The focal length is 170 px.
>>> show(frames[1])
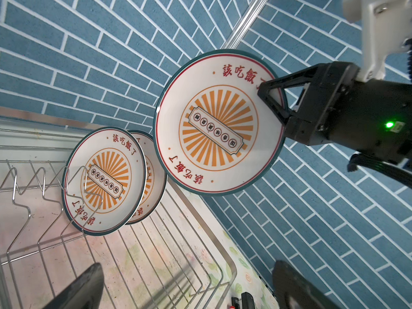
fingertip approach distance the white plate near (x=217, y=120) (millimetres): 209
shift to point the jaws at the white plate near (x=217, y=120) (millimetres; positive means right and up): [+49, +29]
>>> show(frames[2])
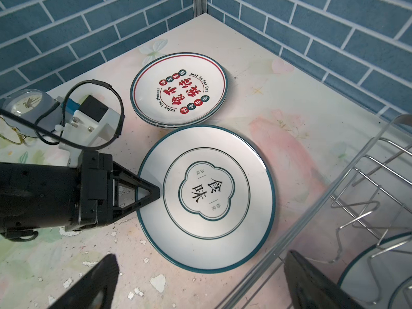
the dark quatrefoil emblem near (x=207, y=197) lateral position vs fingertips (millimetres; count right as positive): +16
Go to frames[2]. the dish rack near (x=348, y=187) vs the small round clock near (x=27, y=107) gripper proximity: dish rack
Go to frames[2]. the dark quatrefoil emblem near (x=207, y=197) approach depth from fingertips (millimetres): 158
